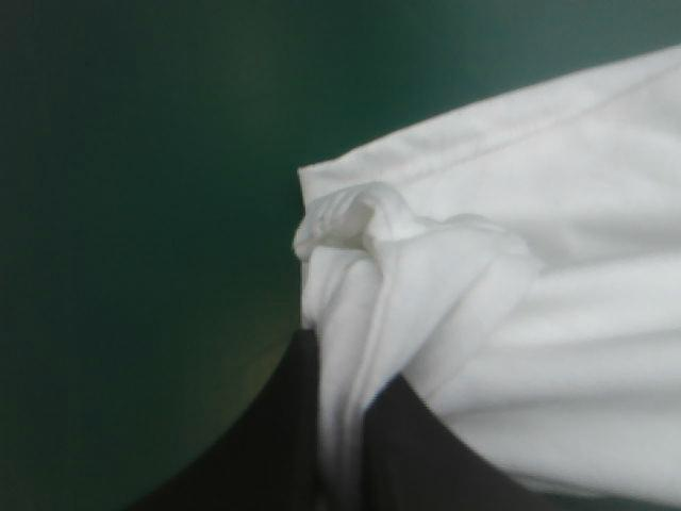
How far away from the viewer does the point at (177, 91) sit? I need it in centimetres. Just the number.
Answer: 26.0
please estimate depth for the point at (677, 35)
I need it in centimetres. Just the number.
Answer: 19.1
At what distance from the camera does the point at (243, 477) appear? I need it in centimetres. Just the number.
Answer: 6.5
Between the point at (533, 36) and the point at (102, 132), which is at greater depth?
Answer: point at (102, 132)
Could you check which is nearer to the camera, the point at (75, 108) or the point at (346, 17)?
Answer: point at (346, 17)
